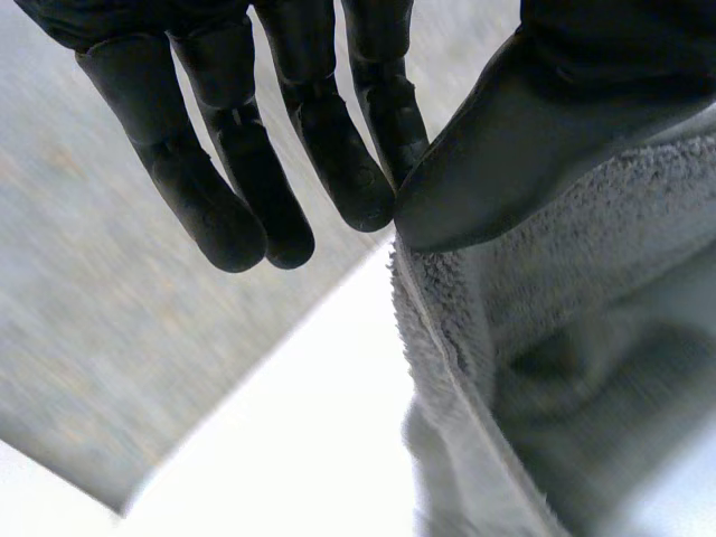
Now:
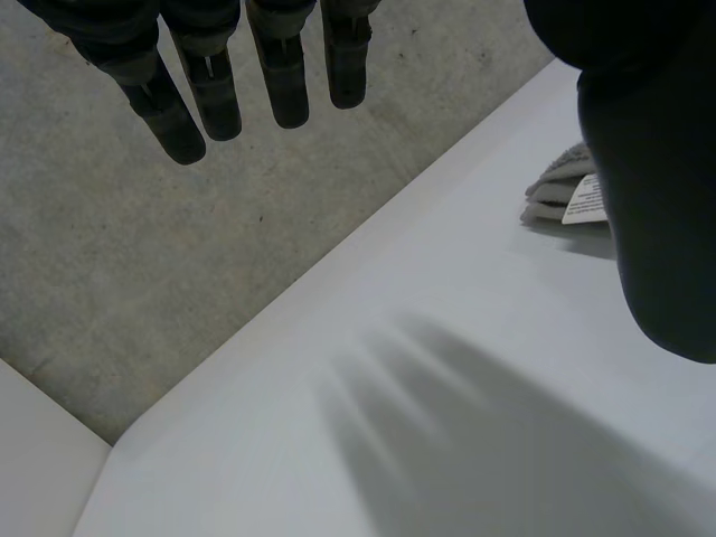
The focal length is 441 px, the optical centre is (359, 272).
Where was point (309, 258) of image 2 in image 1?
[291, 328]
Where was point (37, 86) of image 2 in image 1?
[36, 200]
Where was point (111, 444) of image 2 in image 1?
[118, 513]
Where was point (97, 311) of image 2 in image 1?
[100, 394]
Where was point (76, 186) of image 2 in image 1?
[76, 284]
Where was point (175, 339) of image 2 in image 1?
[173, 411]
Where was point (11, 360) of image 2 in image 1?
[21, 447]
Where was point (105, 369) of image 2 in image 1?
[110, 445]
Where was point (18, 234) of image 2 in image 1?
[23, 332]
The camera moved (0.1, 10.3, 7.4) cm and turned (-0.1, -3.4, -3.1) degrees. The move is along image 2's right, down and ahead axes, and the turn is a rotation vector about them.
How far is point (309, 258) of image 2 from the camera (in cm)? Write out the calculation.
In image 1: (291, 328)
Lens distortion: small
With the camera's turn undone = (291, 328) rotated by (0.1, 3.4, 3.1) degrees = (315, 324)
Disparity in y = 324 - 258 = 66 px
Pixels from centre = 324 - 272 = 52 px
Depth = (focal length * move down - pixels from centre * move ahead) / disparity = (441 * 10.3 - 52 * 7.4) / 66 = (4542.3 - 384.8) / 66 = 4157.5 / 66 = 63.0 cm
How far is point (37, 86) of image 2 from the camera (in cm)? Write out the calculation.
In image 1: (36, 200)
Lens distortion: small
With the camera's turn undone = (36, 200) rotated by (0.1, 3.4, 3.1) degrees = (79, 186)
Disparity in y = 186 - 86 = 100 px
Pixels from centre = 186 - 272 = -86 px
Depth = (focal length * move down - pixels from centre * move ahead) / disparity = (441 * 10.3 - (-86) * 7.4) / 100 = (4542.3 - (-636.4)) / 100 = 5178.7 / 100 = 51.8 cm
